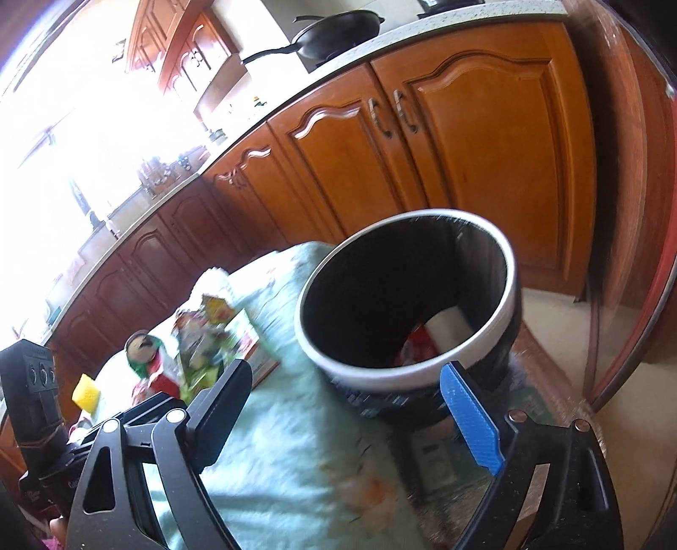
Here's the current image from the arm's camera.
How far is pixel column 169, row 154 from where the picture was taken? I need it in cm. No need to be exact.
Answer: The depth is 138 cm.
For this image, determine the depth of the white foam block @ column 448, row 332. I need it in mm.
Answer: 296 mm, roughly.
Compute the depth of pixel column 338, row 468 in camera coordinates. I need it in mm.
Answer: 147 mm or so.
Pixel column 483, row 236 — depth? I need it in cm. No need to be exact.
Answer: Pixel column 483, row 236 sits about 21 cm away.
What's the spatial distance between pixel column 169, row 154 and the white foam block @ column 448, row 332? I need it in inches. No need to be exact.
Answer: About 81 in.
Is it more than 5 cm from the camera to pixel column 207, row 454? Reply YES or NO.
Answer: YES
